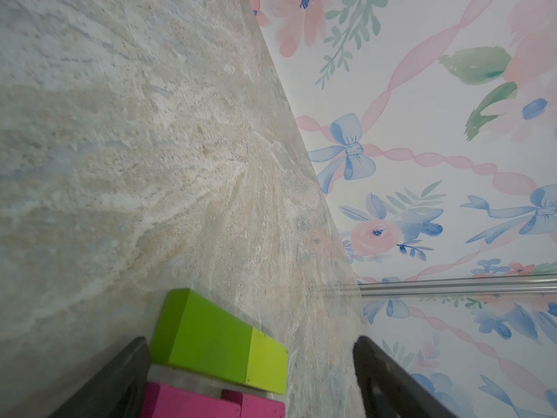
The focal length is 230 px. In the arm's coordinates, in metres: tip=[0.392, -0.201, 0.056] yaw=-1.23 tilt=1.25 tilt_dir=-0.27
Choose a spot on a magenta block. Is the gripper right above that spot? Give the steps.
Magenta block: at (205, 401)
Going straight down, the gripper lands at: (199, 342)
Gap right in the image ≈ 0.007 m
Gap up in the image ≈ -0.023 m
Image right, in the arm's axes = (cos(yaw), sin(yaw)) = (cos(-1.23), sin(-1.23)) = (0.334, -0.942)
Image up, in the arm's axes = (-sin(yaw), cos(yaw)) = (0.942, 0.334)
Move = gap right * image right + gap up * image up = 0.007 * (0.334, -0.942) + (-0.023) * (0.942, 0.334) = (-0.019, -0.014) m
New position = tip + move = (0.392, -0.201) + (-0.019, -0.014) = (0.373, -0.215) m
Distance to move = sqrt((-0.019)^2 + (-0.014)^2) = 0.024 m
Lined up (within 0.02 m)? 0.024 >= 0.02, so no
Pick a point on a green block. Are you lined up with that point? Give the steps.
Green block: at (218, 347)
Going straight down, the gripper lands at: (199, 342)
Gap right in the image ≈ 0.014 m
Gap up in the image ≈ -0.003 m
Image right, in the arm's axes = (cos(yaw), sin(yaw)) = (cos(-1.23), sin(-1.23)) = (0.334, -0.942)
Image up, in the arm's axes = (-sin(yaw), cos(yaw)) = (0.942, 0.334)
Move = gap right * image right + gap up * image up = 0.014 * (0.334, -0.942) + (-0.003) * (0.942, 0.334) = (0.002, -0.014) m
New position = tip + move = (0.392, -0.201) + (0.002, -0.014) = (0.394, -0.215) m
Distance to move = sqrt(0.002^2 + (-0.014)^2) = 0.014 m
Lined up (within 0.02 m)? 0.014 < 0.02, so yes
